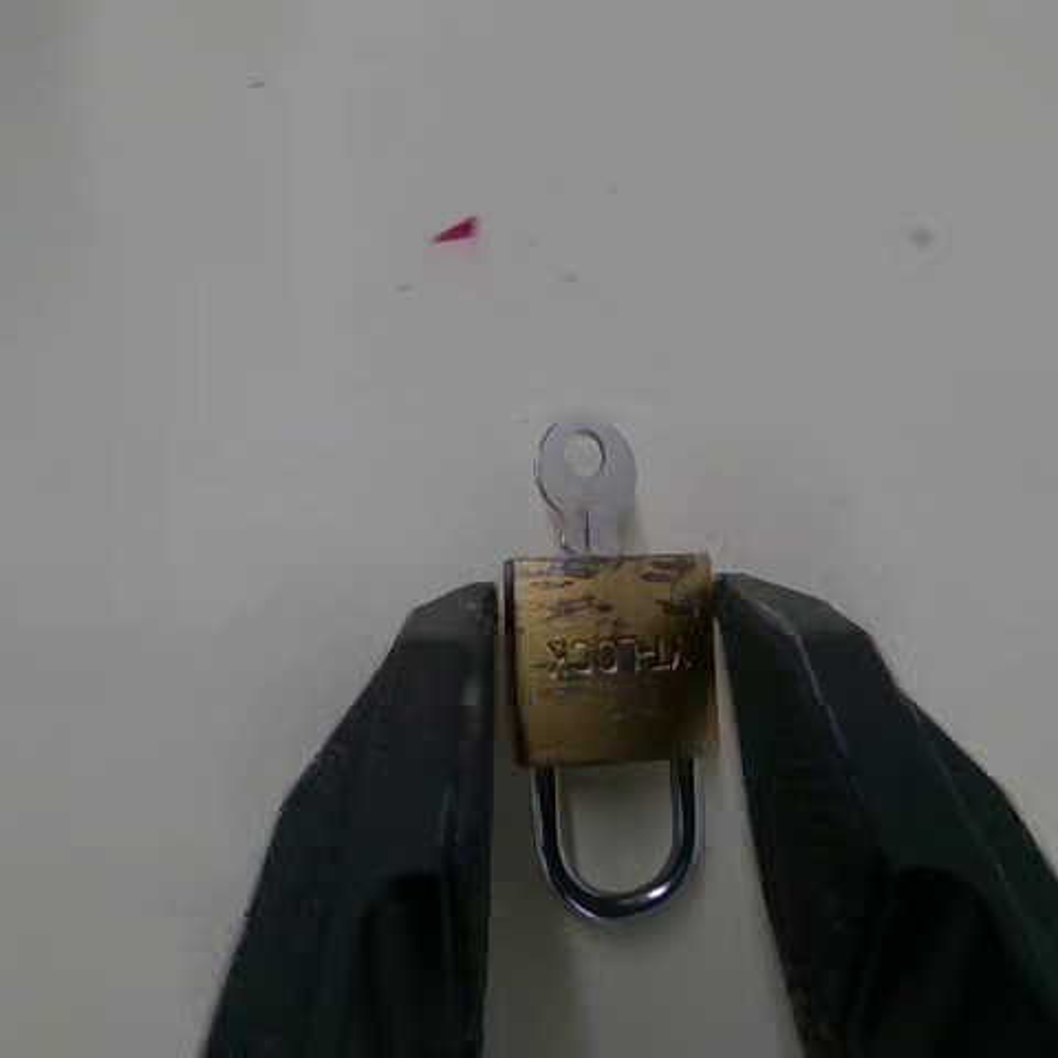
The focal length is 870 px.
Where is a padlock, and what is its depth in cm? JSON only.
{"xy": [609, 633], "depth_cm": 9.5}
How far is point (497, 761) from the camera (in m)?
0.102
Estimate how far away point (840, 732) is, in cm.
6.8
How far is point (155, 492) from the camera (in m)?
0.114
